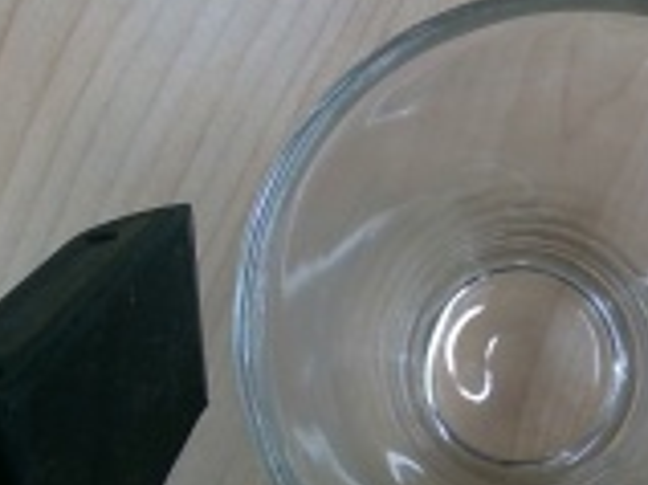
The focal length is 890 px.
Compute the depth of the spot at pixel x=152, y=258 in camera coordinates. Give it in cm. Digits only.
9.5
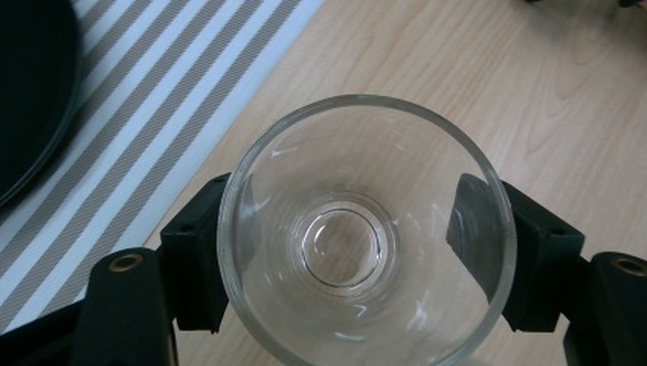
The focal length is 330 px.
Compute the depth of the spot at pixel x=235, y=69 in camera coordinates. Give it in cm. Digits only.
22.4
